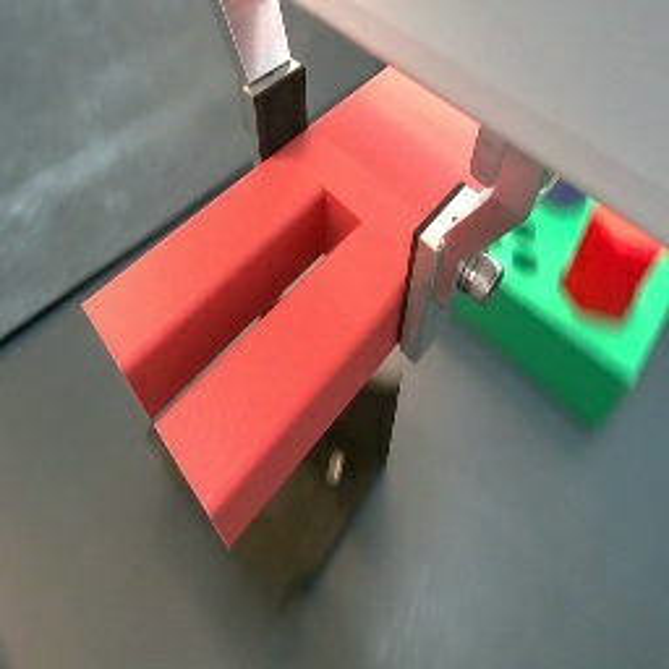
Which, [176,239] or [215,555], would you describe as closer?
[176,239]

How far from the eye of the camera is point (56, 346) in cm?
34.2

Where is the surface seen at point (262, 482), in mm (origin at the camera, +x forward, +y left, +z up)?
(112, 18, -30)

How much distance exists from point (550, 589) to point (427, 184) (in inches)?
8.44

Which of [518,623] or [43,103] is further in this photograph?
[43,103]

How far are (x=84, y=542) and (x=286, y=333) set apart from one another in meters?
0.228

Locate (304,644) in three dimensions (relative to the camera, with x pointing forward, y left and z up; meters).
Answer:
(0.233, 0.013, -0.134)

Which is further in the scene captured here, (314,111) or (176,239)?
(314,111)

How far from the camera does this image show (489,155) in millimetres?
105

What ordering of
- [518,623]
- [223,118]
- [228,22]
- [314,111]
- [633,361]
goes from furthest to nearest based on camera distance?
[314,111] → [223,118] → [633,361] → [518,623] → [228,22]

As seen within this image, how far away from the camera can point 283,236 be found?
14.0 centimetres

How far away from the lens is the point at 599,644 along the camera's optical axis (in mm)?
234

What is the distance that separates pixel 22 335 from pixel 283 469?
0.340 metres

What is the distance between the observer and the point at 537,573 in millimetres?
253

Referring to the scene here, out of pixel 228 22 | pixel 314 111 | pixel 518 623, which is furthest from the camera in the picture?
pixel 314 111

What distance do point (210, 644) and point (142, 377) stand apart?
6.55 inches

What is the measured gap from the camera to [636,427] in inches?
12.01

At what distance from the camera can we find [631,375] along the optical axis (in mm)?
268

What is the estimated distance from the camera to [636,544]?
10.30 inches

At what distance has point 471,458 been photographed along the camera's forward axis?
0.958 ft

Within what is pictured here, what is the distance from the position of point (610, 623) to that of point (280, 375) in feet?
0.823

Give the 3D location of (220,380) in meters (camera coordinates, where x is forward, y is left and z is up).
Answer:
(0.112, 0.029, -0.009)

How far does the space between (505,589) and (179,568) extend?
0.203 meters
